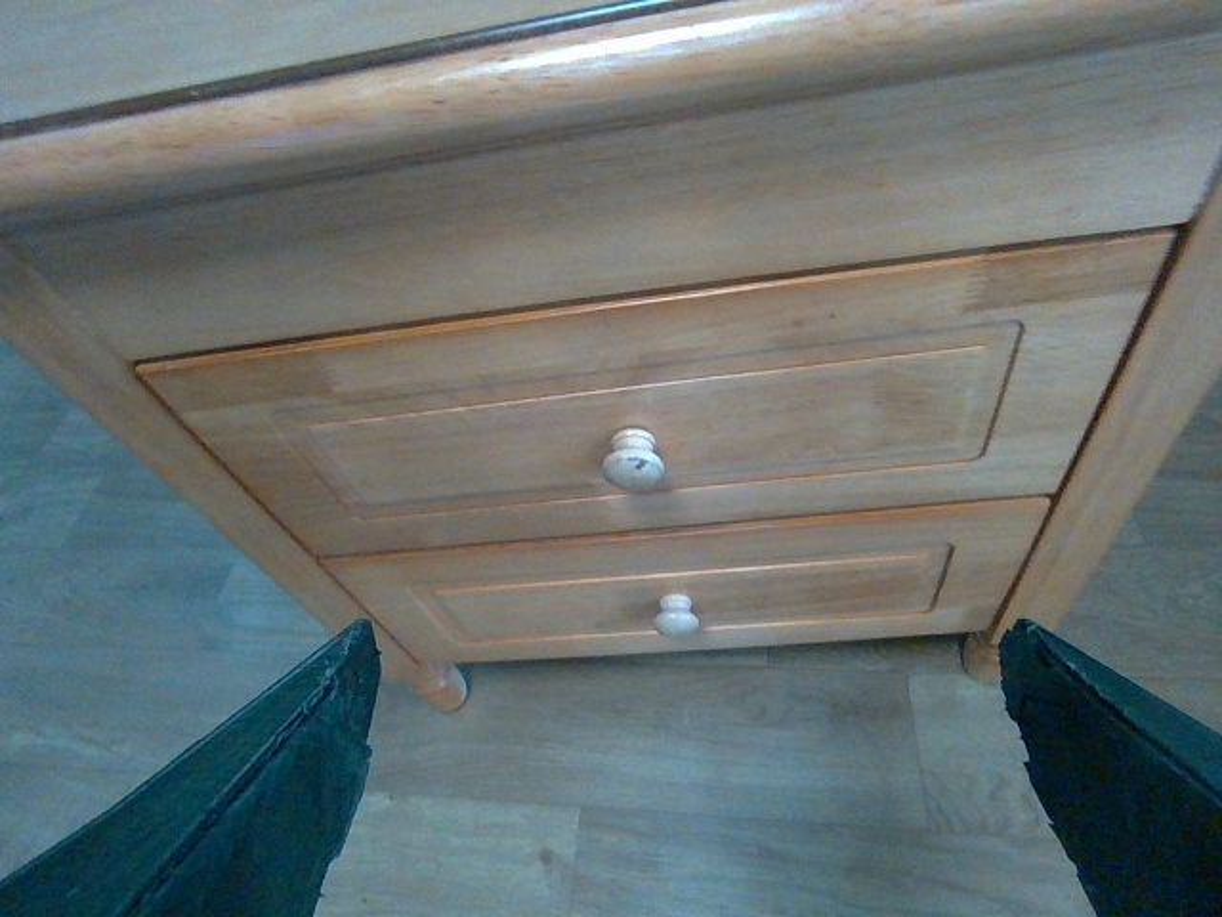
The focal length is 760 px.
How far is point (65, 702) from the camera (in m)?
0.68
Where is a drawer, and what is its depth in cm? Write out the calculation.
Pixel: (898, 572)
Edge pixels: (377, 616), (1021, 563)
Size in pixels = sqrt((1021 - 377)^2 + (616 - 563)^2) = 646 px
Real size: about 36.3 cm
Depth = focal length * real size / size in pixels = 760 * 36.3 / 646 = 42.7 cm
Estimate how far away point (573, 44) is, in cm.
18.2
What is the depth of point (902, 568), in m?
0.40
